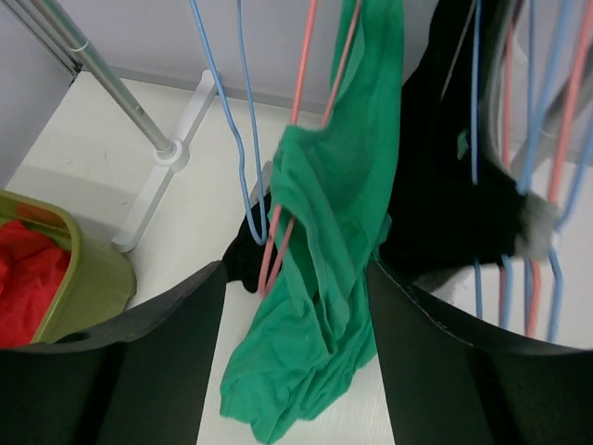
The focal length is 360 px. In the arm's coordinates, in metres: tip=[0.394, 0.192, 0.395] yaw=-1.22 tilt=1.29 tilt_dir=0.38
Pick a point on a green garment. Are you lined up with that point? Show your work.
Green garment: at (308, 342)
Going straight down, the gripper lands at: (329, 343)
Error right in the picture ≈ -0.027 m
Error up in the picture ≈ 0.002 m
Picture right, in the arm's axes = (cos(yaw), sin(yaw)) = (cos(-1.22), sin(-1.22)) = (0.344, -0.939)
Picture up, in the arm's axes = (-sin(yaw), cos(yaw)) = (0.939, 0.344)
Move = error right · picture right + error up · picture up = -0.027 · (0.344, -0.939) + 0.002 · (0.939, 0.344) = (-0.007, 0.026) m
New position = tip + move = (0.394, 0.192) + (-0.007, 0.026) = (0.387, 0.218) m
Length of the move = √((-0.007)² + 0.026²) = 0.027 m
Lined up (within 0.02 m)? 0.027 ≥ 0.02, so no
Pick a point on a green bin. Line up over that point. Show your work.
Green bin: at (97, 286)
Going straight down, the gripper lands at: (329, 343)
Error right in the picture ≈ -0.293 m
Error up in the picture ≈ 0.070 m
Picture right, in the arm's axes = (cos(yaw), sin(yaw)) = (cos(-1.22), sin(-1.22)) = (0.344, -0.939)
Picture up, in the arm's axes = (-sin(yaw), cos(yaw)) = (0.939, 0.344)
Move = error right · picture right + error up · picture up = -0.293 · (0.344, -0.939) + 0.070 · (0.939, 0.344) = (-0.035, 0.299) m
New position = tip + move = (0.394, 0.192) + (-0.035, 0.299) = (0.359, 0.491) m
Length of the move = √((-0.035)² + 0.299²) = 0.301 m
Lined up already (within 0.02 m)? 0.301 ≥ 0.02, so no
